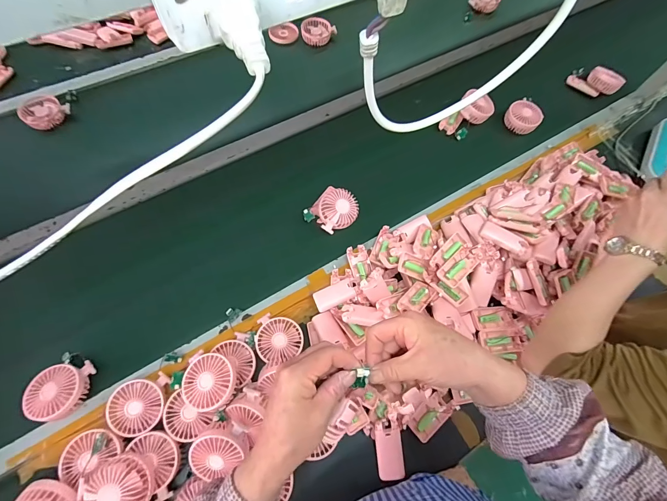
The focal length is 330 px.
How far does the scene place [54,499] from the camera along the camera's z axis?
19.14 inches

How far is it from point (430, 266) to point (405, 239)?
0.090 metres

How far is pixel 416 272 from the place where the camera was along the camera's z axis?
26.20 inches

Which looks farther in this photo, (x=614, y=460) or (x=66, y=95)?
(x=66, y=95)

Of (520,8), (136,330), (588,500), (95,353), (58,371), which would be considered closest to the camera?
(588,500)

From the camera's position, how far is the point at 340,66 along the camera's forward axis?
1.046m

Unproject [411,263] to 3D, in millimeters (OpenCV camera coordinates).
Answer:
(157, 26, 660)

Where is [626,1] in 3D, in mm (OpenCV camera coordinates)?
(1050, -893, 1169)

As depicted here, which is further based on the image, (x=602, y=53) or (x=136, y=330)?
(x=602, y=53)

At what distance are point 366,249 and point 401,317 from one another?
424 millimetres

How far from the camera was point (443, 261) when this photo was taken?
66.5 cm

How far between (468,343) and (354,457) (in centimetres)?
44.6

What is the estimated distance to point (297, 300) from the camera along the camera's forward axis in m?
0.679

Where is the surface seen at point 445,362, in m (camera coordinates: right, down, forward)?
(0.096, 0.096, 0.279)

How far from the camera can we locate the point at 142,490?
1.598ft

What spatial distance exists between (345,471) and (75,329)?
0.720 m

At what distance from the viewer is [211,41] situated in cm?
16.9

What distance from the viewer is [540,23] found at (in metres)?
1.087

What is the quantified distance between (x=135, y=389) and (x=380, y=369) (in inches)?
19.34

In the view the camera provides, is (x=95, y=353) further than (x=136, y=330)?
No

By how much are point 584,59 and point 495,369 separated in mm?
1291

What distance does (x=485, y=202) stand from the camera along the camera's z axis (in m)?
0.768

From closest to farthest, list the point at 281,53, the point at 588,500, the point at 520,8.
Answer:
the point at 588,500
the point at 281,53
the point at 520,8
